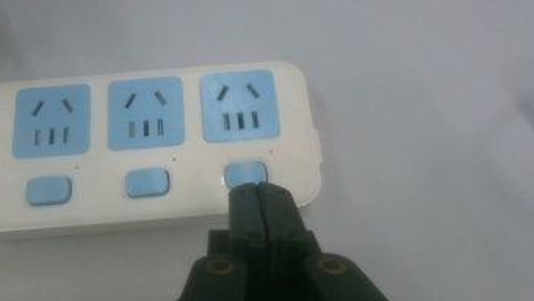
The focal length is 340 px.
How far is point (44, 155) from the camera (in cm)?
14.7
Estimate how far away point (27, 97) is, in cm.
15.3
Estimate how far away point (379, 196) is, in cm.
17.3
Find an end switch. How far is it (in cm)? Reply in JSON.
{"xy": [245, 174], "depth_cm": 14.5}
